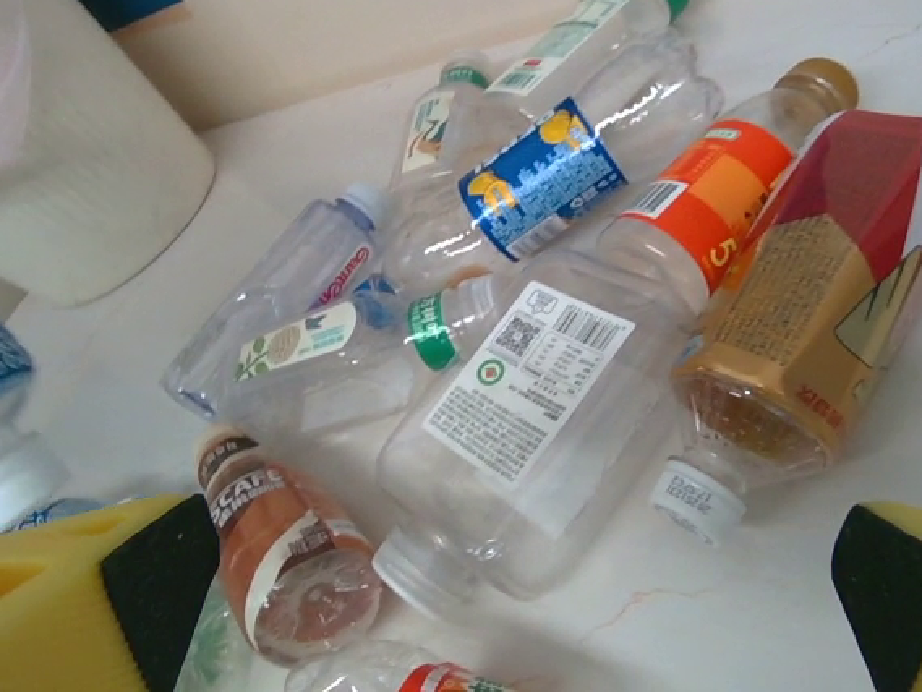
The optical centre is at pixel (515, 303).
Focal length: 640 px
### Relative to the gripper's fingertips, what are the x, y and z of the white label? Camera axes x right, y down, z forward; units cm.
(0.7, 0.9, 16.5)

